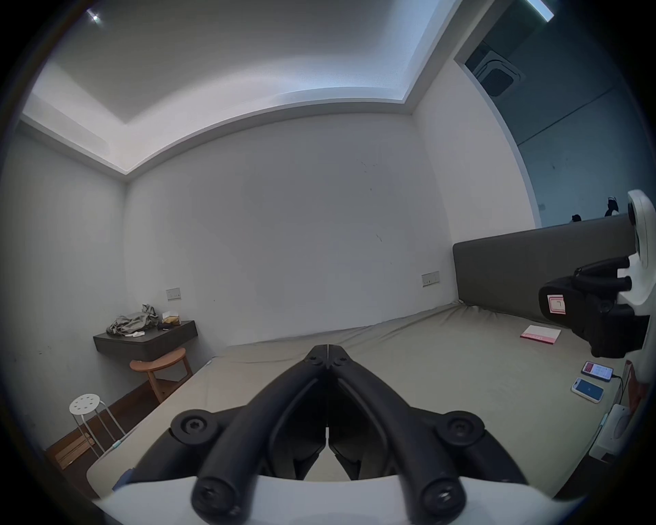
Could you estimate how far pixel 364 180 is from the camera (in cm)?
145.0

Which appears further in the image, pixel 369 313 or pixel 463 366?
pixel 369 313

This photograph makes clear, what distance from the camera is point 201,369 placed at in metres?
0.942

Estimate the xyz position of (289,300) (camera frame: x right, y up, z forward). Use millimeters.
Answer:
(-284, -272, 1398)

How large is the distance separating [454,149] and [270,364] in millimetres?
1995

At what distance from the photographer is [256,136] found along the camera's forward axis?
1409 millimetres

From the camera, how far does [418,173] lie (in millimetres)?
1481

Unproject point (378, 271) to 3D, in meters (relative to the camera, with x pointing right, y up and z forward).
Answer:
(0.381, -0.065, 1.438)

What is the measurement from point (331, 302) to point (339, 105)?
1.694 m

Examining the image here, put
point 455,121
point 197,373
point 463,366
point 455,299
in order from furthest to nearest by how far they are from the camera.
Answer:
point 455,299 > point 455,121 > point 197,373 > point 463,366

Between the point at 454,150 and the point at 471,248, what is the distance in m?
0.778

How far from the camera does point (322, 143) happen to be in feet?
4.724

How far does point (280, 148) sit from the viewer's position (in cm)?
141.7

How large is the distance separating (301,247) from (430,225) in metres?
1.076

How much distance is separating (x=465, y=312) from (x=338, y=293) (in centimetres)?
97.2

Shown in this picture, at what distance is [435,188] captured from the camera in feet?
4.874

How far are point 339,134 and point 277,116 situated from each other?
1.898 feet

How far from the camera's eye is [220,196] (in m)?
1.383

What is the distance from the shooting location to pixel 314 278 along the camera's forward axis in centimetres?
141.0

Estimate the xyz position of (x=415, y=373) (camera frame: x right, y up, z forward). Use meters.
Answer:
(0.368, -0.468, 0.685)

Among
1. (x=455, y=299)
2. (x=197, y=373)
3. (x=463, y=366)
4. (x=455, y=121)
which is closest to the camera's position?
(x=463, y=366)

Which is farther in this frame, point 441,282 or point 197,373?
point 441,282

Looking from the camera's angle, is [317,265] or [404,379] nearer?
[404,379]
